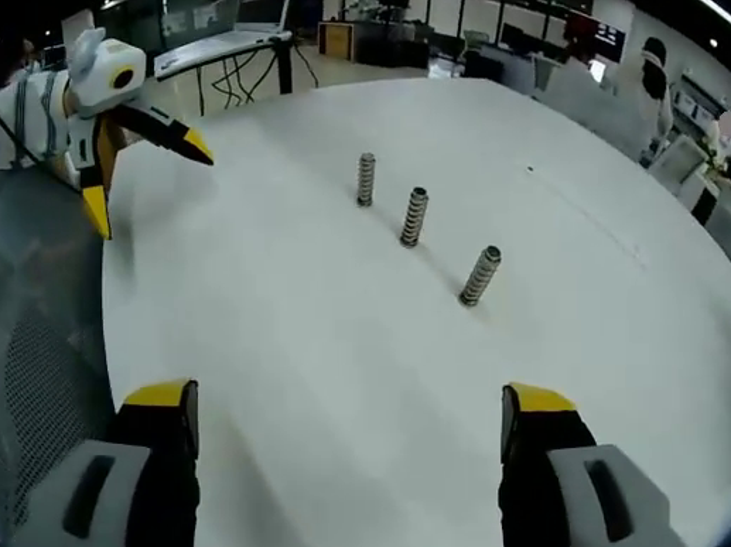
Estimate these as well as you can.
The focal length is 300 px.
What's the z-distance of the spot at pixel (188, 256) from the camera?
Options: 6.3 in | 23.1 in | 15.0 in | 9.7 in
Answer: 9.7 in
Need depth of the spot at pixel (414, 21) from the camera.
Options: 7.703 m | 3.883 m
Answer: 3.883 m
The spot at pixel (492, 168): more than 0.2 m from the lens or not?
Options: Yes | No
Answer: Yes
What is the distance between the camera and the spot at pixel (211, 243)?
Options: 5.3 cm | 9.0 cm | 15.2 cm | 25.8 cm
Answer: 25.8 cm
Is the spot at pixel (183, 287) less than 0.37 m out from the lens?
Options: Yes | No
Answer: Yes
